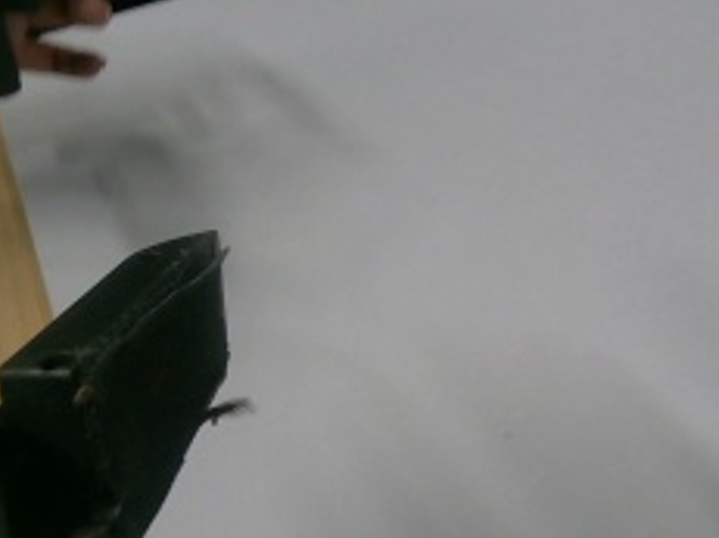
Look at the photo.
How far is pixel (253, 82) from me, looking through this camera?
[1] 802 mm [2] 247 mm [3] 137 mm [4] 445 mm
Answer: 4
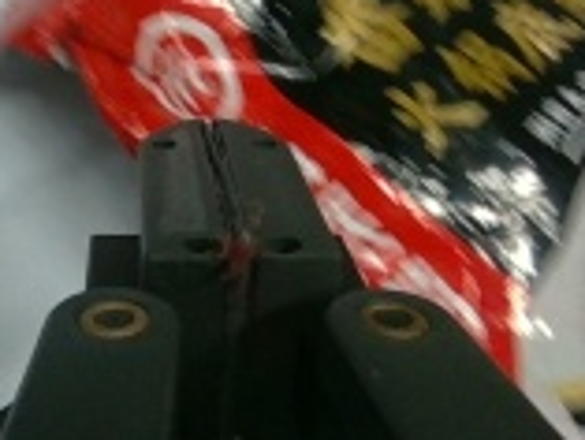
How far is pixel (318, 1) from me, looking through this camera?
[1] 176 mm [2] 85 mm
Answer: 1
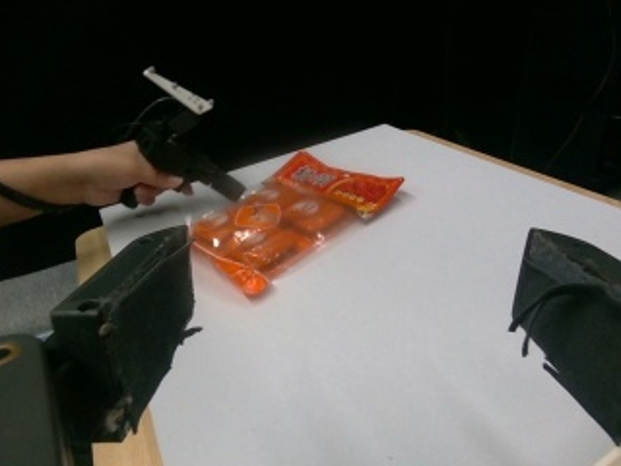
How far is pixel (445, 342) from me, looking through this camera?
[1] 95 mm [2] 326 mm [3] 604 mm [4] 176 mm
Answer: 2
